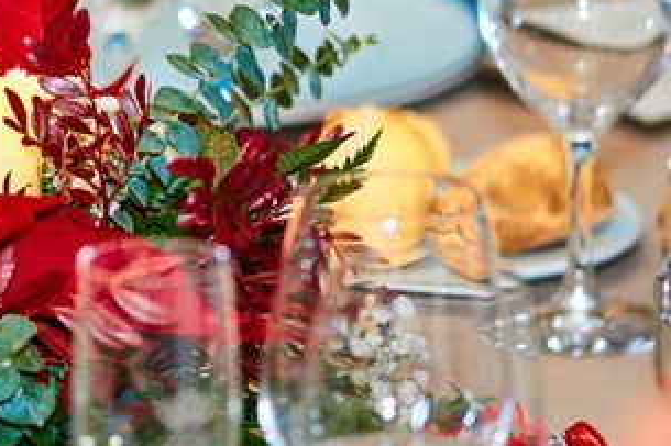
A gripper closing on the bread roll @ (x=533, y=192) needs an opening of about 7.1 cm.
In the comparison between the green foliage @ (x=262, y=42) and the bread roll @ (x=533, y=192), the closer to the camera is the green foliage.
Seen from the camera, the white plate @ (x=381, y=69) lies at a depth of 179.7 cm.
